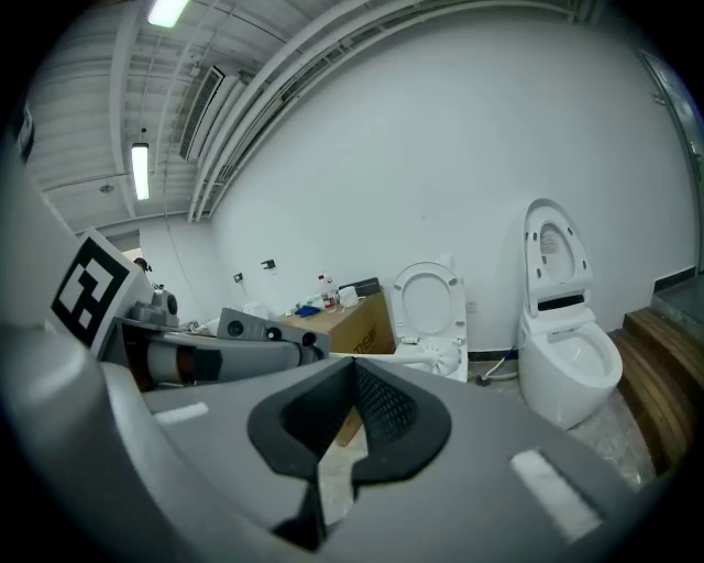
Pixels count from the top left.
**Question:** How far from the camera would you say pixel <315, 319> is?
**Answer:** About 0.892m

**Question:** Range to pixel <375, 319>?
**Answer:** About 1.053m

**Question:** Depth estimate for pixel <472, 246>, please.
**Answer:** About 0.829m

